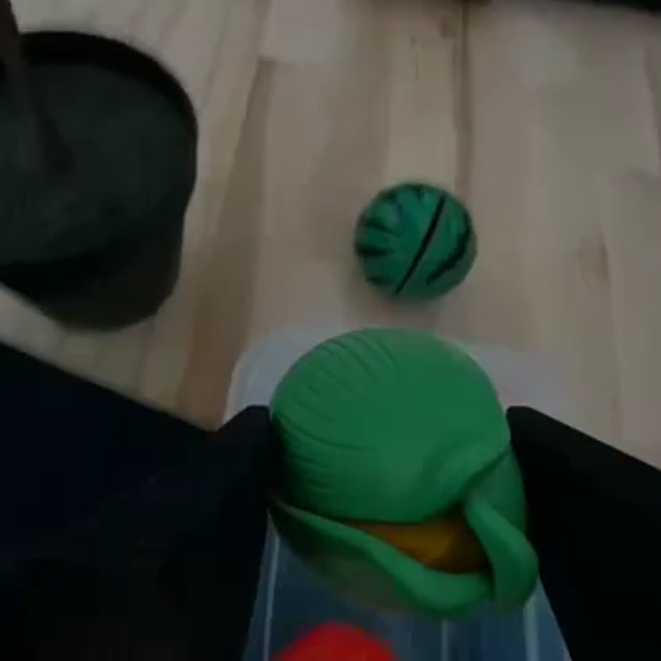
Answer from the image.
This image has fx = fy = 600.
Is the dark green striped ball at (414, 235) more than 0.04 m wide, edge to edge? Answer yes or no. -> Yes
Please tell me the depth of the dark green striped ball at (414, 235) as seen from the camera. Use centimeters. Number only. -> 28.9
